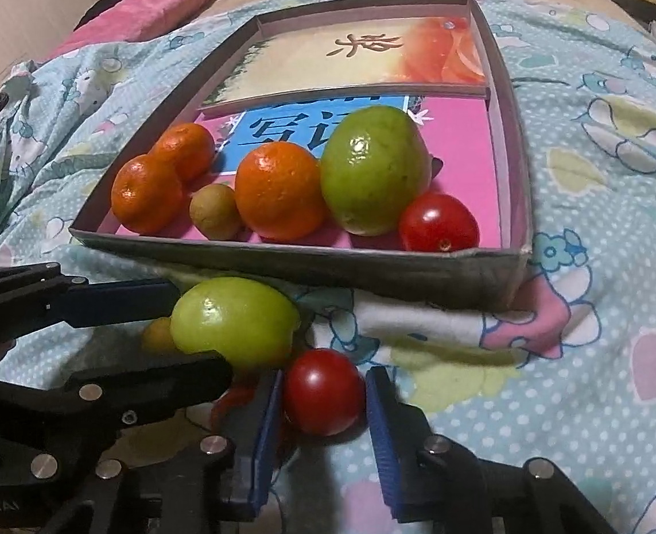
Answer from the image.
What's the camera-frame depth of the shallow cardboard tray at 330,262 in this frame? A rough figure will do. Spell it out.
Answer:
eleven centimetres
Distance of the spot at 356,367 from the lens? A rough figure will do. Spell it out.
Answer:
thirteen centimetres
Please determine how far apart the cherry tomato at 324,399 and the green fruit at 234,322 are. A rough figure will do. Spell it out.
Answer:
four centimetres
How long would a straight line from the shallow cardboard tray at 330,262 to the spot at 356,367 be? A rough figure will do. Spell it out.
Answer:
four centimetres
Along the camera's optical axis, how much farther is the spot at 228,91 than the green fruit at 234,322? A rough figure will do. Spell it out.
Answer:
twelve centimetres
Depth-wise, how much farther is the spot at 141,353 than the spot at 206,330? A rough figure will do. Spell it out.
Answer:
three centimetres
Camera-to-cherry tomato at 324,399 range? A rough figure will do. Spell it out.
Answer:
ten centimetres
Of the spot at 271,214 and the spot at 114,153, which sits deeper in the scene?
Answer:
the spot at 114,153
